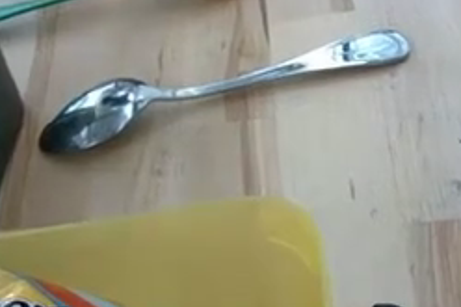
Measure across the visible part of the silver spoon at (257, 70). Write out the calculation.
Real span ≈ 17.5 cm
Opposite edges: (42, 131), (397, 31)
Span in pixels = √((397 - 42)² + (131 - 31)²) = 369 px
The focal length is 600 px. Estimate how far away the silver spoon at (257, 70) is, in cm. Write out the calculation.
Distance = focal length · real span / span in pixels = 600 · 17.5 / 369 = 28.5 cm
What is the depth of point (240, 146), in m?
0.27
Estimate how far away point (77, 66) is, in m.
0.33
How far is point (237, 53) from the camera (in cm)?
30.4
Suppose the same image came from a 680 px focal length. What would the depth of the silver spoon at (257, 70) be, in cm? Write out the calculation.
Distance = focal length · real span / span in pixels = 680 · 17.5 / 369 = 32.2 cm
